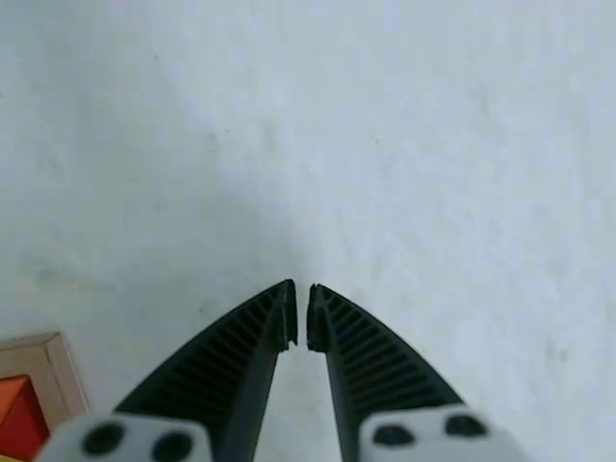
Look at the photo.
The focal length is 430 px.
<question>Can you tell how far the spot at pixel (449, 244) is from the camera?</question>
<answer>Roughly 5.0in</answer>
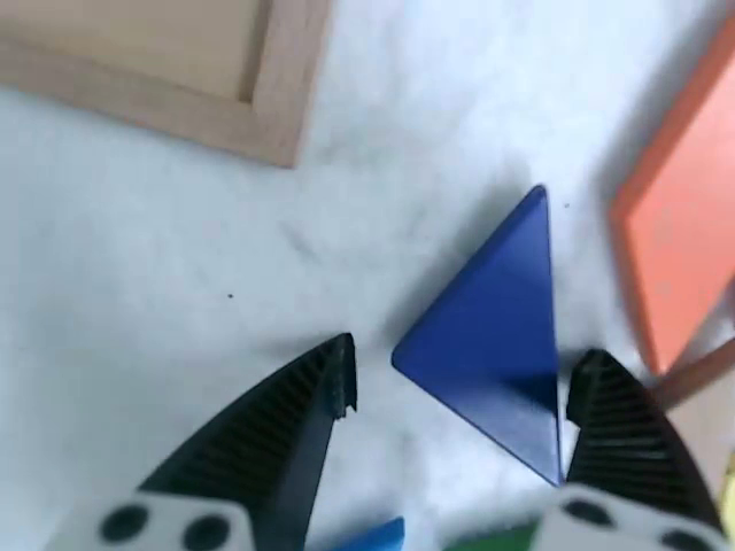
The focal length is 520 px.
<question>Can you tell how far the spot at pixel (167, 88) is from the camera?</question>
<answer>Roughly 3.8in</answer>
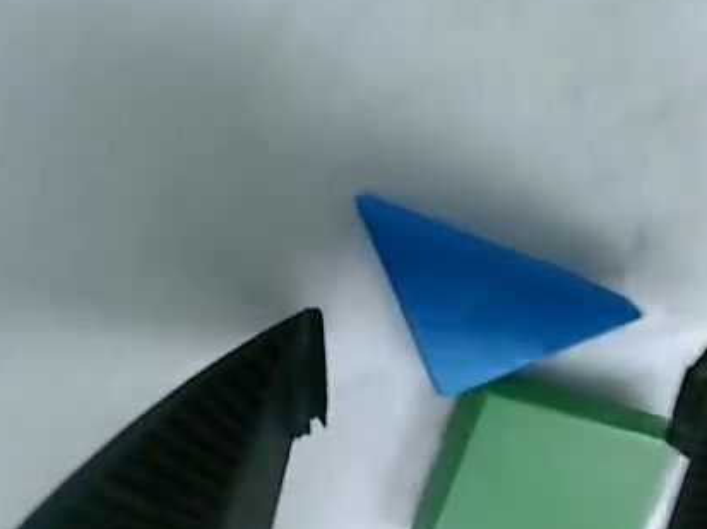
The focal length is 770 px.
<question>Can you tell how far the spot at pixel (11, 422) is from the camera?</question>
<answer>Roughly 4.6in</answer>
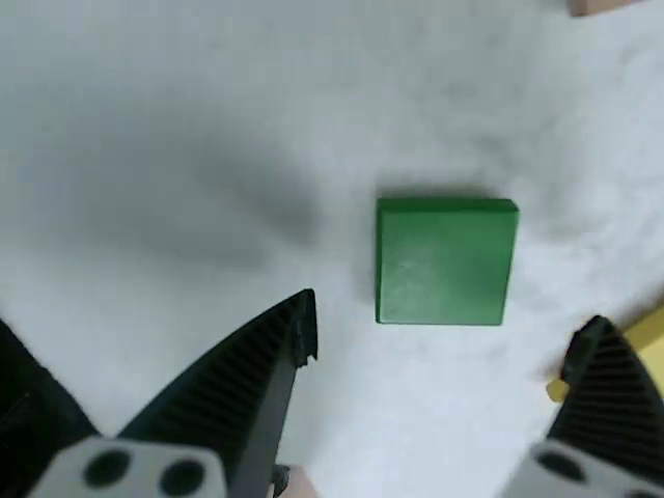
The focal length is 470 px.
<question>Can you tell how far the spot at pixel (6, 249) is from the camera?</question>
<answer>Roughly 5.1in</answer>
